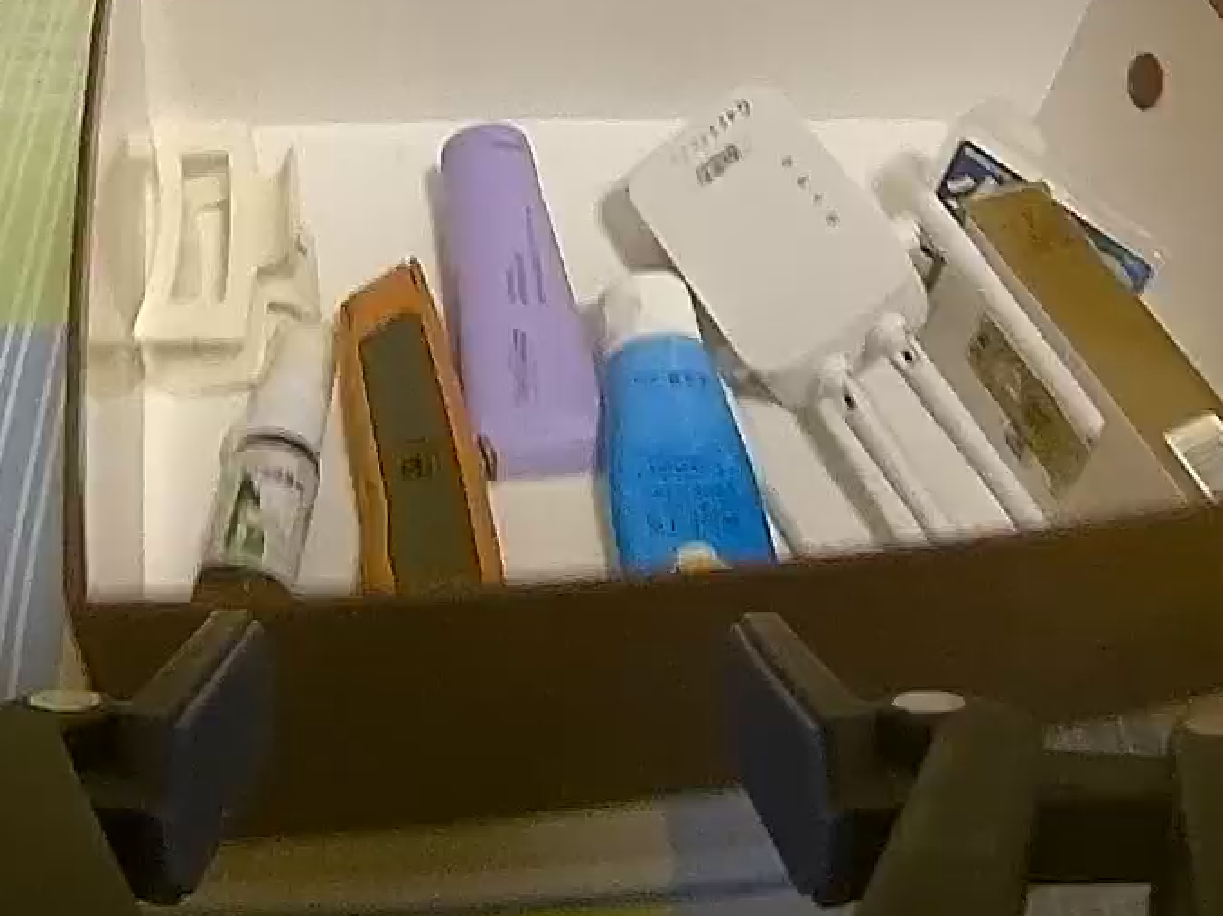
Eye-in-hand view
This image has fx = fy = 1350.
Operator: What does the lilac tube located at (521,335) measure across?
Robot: 3.4 cm
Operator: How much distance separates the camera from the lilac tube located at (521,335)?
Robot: 38.0 cm
